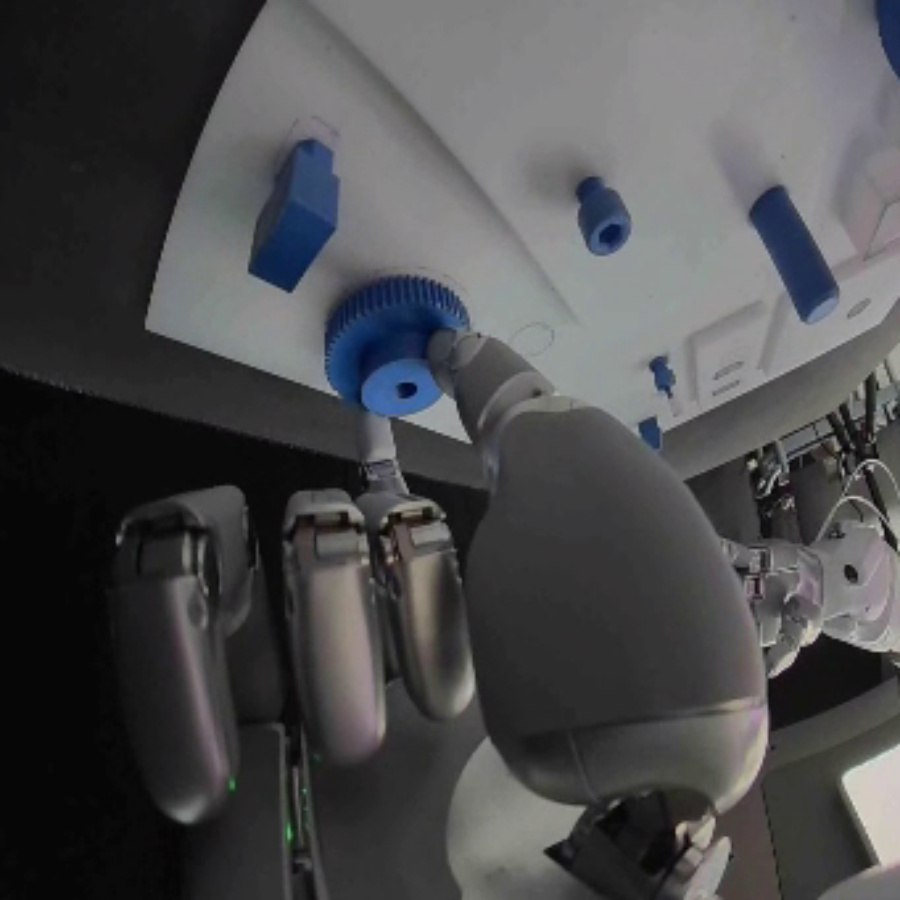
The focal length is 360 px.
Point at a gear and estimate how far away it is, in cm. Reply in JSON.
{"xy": [394, 344], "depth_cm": 12.0}
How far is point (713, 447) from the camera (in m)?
0.495
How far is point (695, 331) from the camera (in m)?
0.181
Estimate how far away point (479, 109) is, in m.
0.061
